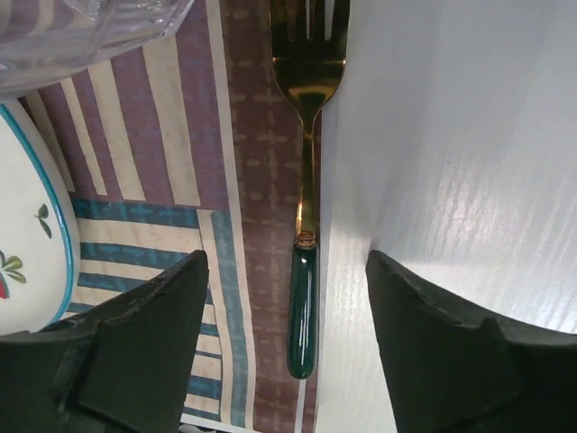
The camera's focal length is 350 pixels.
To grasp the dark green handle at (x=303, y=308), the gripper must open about 14 millimetres.
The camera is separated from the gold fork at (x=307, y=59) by 113 millimetres.
